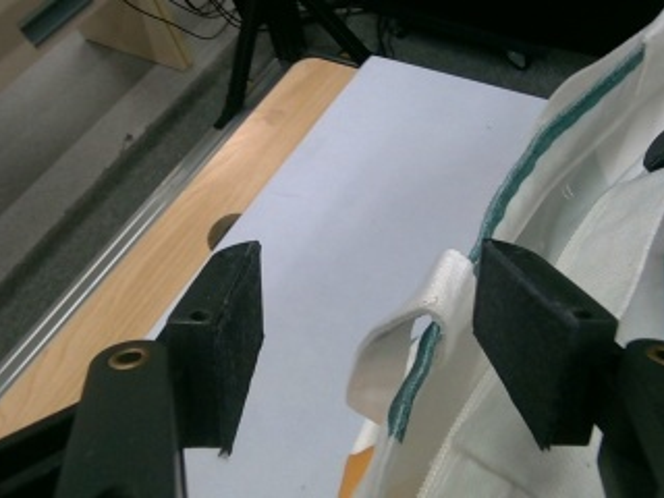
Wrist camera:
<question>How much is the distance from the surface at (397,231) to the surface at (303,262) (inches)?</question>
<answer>3.3 inches</answer>
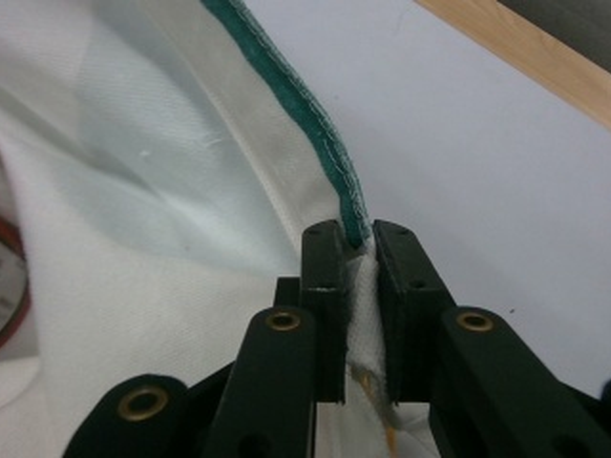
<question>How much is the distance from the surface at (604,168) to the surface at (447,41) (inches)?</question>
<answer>5.0 inches</answer>
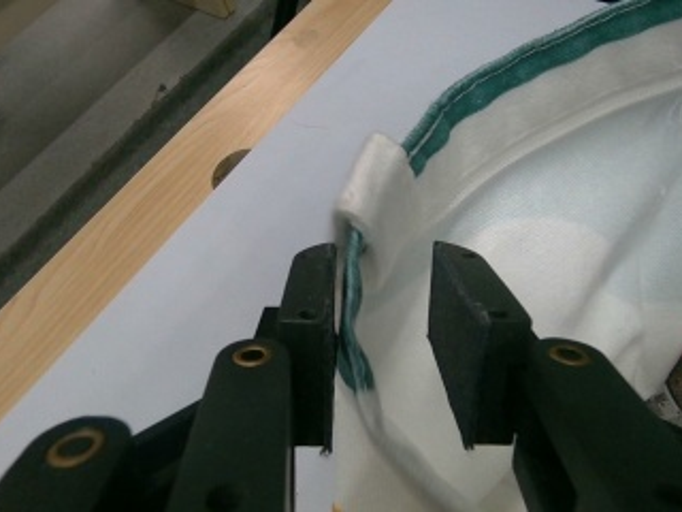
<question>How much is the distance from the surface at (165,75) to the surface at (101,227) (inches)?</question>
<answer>46.4 inches</answer>
